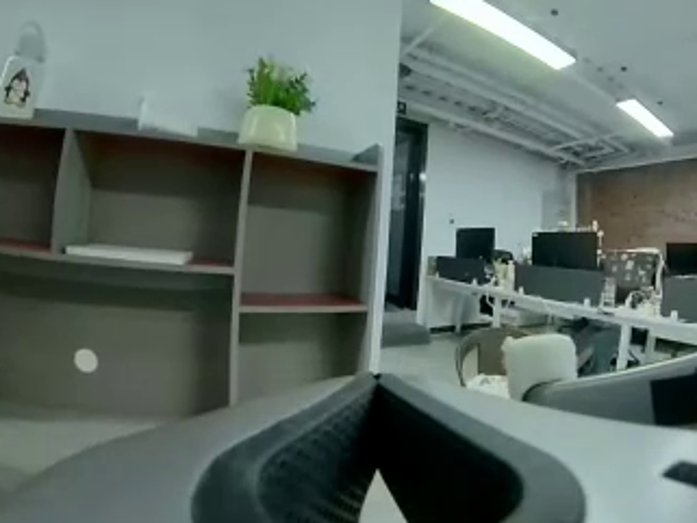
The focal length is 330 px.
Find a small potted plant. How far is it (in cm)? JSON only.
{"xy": [276, 92], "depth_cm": 54.3}
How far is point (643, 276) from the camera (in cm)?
179.0
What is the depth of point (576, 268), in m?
2.077
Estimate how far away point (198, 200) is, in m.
0.590
